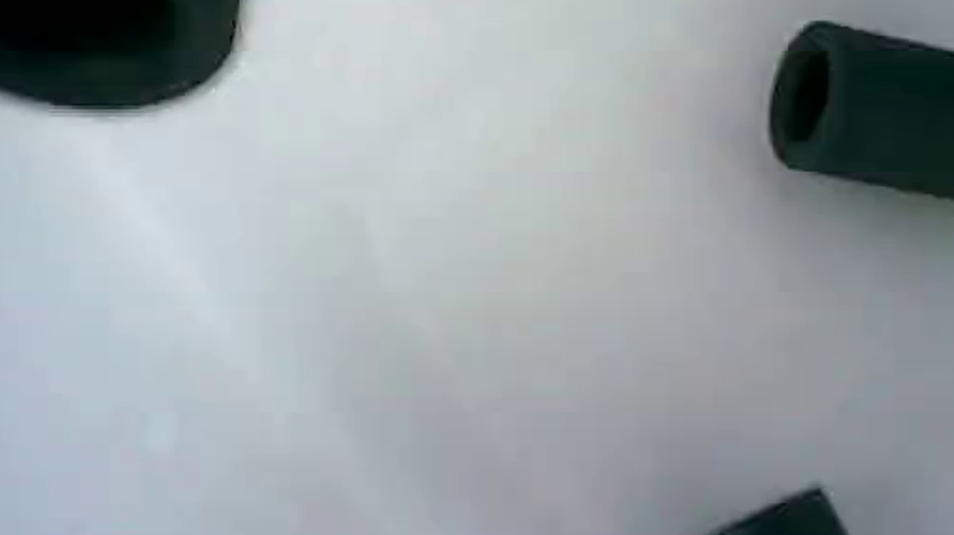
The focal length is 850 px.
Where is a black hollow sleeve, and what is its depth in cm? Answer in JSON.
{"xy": [868, 108], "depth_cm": 10.5}
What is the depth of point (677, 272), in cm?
11.3
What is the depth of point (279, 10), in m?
0.104
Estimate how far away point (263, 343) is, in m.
0.096
